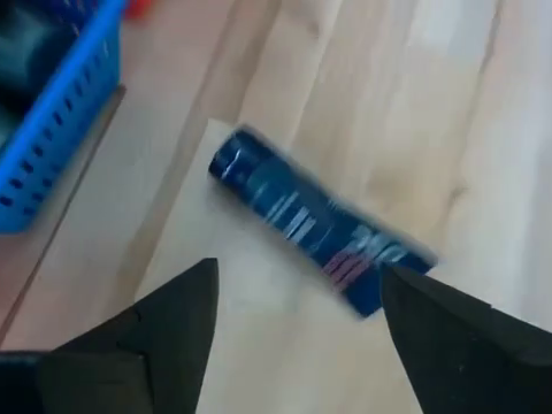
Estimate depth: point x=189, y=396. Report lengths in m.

0.079

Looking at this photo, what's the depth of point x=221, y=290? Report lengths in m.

0.164

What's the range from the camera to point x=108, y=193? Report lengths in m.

0.167

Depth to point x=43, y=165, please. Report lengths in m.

0.136

